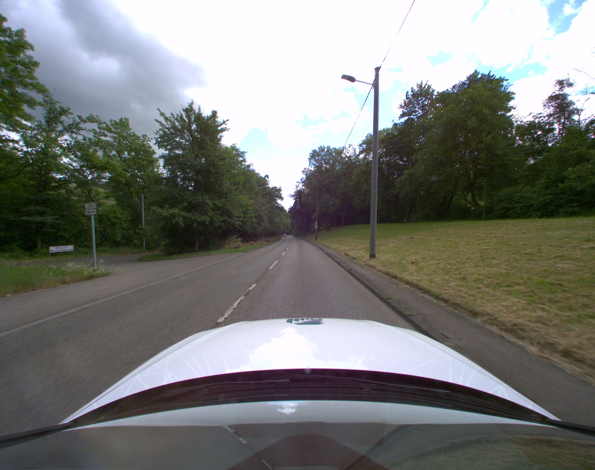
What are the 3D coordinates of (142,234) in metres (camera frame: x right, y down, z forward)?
(-23.65, 0.08, 33.12)

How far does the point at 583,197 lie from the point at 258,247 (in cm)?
2576

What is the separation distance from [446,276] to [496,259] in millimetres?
2218

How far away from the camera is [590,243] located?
655 centimetres

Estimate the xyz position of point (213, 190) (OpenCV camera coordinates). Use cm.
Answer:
(-794, -381, 2000)

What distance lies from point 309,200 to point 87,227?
44.6 meters

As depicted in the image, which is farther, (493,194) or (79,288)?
(493,194)

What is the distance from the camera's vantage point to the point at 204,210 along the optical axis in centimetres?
1810

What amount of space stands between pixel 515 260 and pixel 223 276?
30.2 ft

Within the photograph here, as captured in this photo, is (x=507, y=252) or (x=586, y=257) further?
(x=507, y=252)

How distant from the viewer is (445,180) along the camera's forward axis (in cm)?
2473

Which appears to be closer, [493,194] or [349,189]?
[493,194]

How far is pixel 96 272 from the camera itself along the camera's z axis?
8477mm

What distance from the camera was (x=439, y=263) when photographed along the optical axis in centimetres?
776

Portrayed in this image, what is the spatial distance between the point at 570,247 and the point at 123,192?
44356mm

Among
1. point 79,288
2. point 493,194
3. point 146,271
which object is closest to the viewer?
point 79,288

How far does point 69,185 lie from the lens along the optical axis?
25.8 metres

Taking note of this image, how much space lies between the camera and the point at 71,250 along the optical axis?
25142 mm

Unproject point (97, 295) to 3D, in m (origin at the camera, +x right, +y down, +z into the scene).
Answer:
(-5.30, 1.58, 5.78)

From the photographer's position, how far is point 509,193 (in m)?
19.6

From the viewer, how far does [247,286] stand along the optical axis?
6.62 metres

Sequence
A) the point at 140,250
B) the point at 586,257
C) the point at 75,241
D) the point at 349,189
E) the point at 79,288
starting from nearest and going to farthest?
the point at 586,257 → the point at 79,288 → the point at 75,241 → the point at 140,250 → the point at 349,189

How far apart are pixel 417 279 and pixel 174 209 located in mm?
16749
